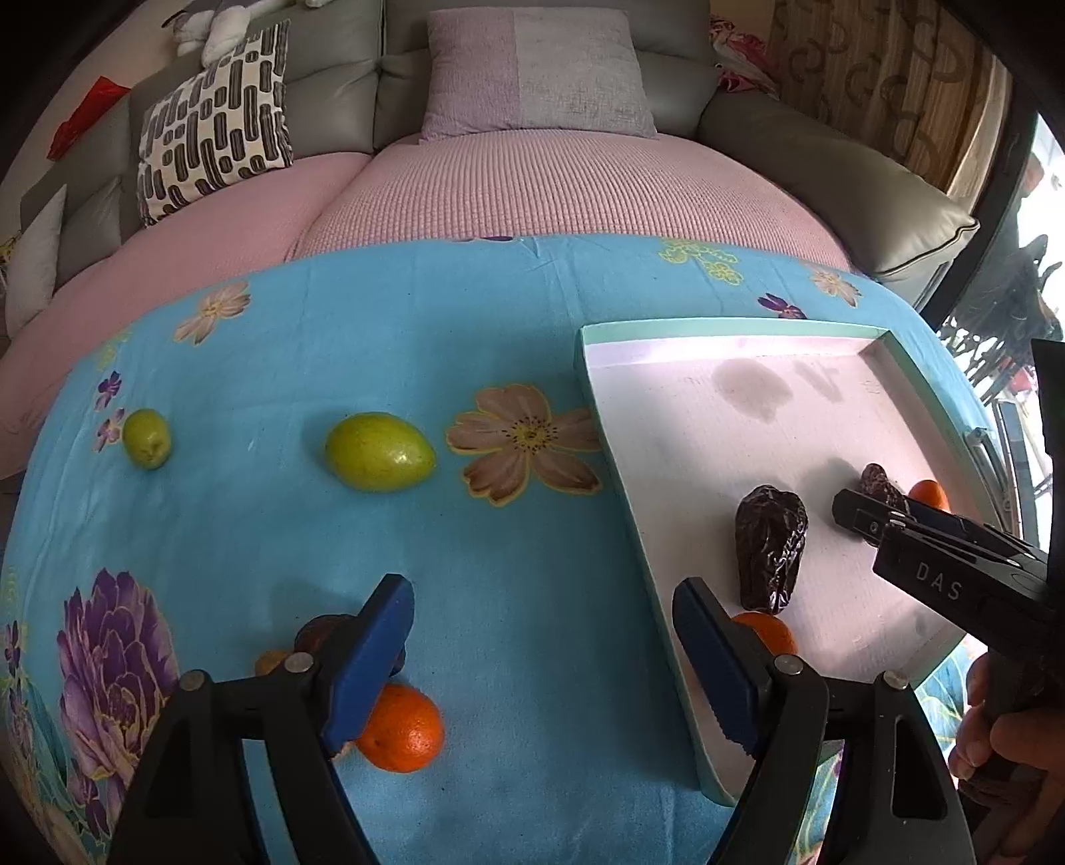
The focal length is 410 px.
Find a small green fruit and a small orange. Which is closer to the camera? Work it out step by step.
Small green fruit: pixel (375, 452), depth: about 16.9 cm
Small orange: pixel (401, 737), depth: about 11.2 cm
Compare the depths: 11.2 < 16.9
Answer: small orange
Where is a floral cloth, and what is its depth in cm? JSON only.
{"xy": [201, 559], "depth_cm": 15.9}
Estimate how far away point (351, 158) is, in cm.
58.3
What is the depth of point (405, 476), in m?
0.177
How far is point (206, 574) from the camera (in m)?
0.155
